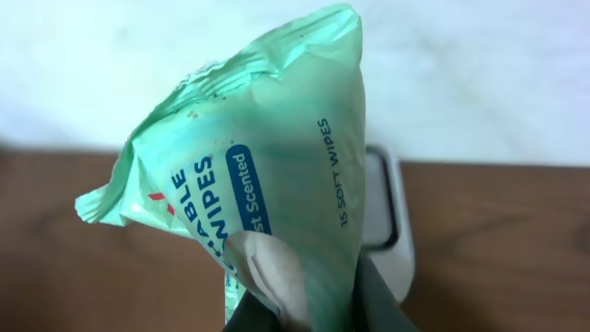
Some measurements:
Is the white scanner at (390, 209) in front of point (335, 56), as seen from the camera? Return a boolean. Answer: false
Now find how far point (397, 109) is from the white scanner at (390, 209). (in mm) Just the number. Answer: 103
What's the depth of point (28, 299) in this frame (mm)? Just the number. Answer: 303
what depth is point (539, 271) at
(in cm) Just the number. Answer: 29.3
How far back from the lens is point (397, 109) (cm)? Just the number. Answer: 30.7
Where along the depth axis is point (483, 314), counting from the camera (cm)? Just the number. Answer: 27.4
